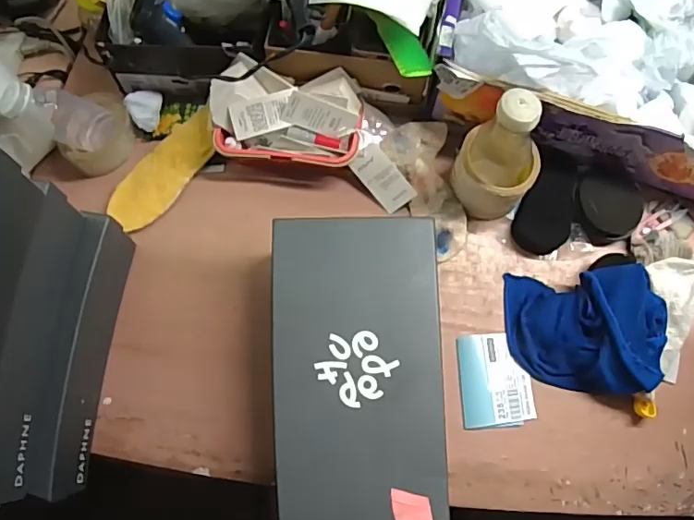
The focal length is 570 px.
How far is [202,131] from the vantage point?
65.8 cm

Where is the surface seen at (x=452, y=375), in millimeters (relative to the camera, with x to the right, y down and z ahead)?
(116, 127, 611)

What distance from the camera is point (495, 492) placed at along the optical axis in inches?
22.49

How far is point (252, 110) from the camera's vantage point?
24.33 inches

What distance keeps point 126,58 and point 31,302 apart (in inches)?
11.77

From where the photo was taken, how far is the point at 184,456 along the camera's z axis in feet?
1.925

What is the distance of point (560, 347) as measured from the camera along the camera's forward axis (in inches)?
23.49

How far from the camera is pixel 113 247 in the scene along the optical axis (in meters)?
0.582

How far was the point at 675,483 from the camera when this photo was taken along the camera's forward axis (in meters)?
0.569

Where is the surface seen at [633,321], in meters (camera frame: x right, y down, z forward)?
(0.311, 0.062, 0.559)

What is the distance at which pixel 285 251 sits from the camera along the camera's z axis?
0.551 meters

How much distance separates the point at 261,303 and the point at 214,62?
11.19 inches

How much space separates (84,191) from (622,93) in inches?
26.60

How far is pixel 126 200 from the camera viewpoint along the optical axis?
25.89 inches

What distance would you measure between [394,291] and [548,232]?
0.223m

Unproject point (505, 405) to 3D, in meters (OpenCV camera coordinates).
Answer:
(0.174, 0.160, 0.594)

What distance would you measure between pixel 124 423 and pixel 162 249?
8.15 inches
